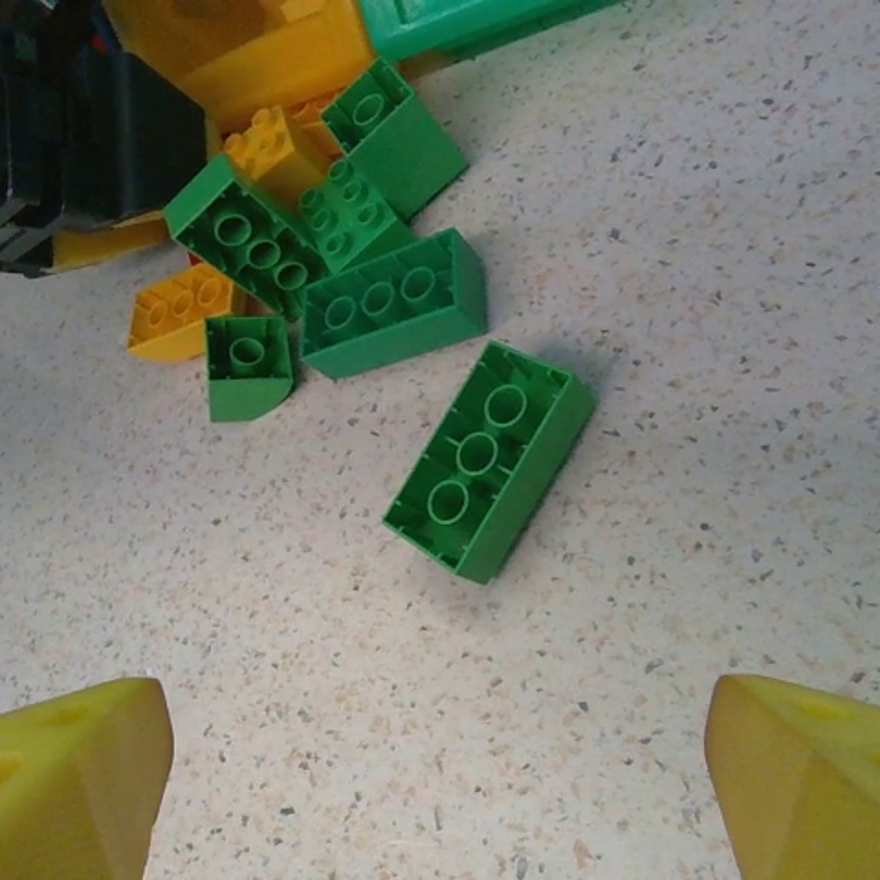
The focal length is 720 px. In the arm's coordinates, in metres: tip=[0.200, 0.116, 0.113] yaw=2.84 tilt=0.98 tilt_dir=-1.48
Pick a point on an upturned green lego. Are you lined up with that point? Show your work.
Upturned green lego: at (488, 459)
Spot straight below the gripper: (655, 735)
Error right in the image ~ -0.035 m
Error up in the image ~ 0.077 m
Image right, in the arm's axes = (cos(yaw), sin(yaw)) = (cos(2.84), sin(2.84)) = (-0.955, 0.297)
Image up, in the arm's axes = (-sin(yaw), cos(yaw)) = (-0.297, -0.955)
Move = error right * image right + error up * image up = -0.035 * (-0.955, 0.297) + 0.077 * (-0.297, -0.955) = (0.011, -0.084) m
New position = tip + move = (0.200, 0.116) + (0.011, -0.084) = (0.211, 0.032) m
Distance to move = sqrt(0.011**2 + (-0.084)**2) = 0.085 m
Lined up (within 0.02 m)? 0.085 >= 0.02, so no
